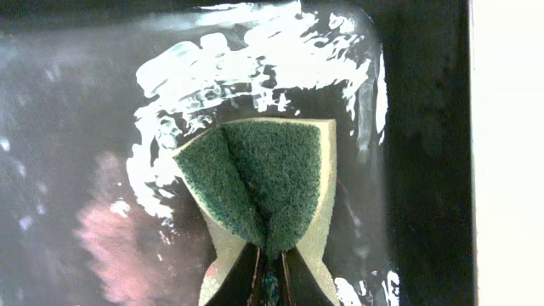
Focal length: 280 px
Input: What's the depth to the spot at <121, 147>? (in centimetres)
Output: 11.0 cm
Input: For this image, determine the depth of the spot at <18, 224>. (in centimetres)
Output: 11.1 cm
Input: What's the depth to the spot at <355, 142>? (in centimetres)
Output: 11.2 cm
